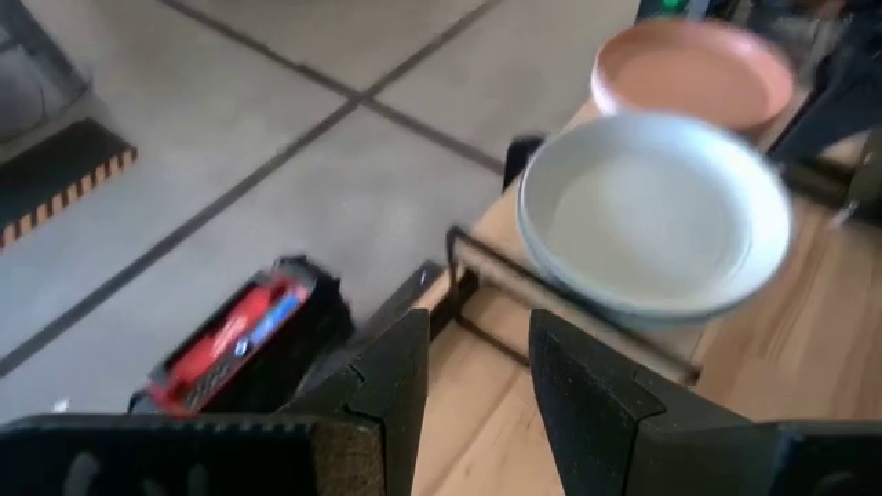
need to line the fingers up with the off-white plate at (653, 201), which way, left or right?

Right.

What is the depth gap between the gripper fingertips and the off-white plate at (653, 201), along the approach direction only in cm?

27.4 cm.

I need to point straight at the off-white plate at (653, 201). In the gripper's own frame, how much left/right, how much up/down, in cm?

16.8 cm to the right / 3.4 cm down.

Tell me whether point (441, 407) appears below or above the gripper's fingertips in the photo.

Below.

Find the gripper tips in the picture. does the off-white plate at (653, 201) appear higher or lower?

Higher.

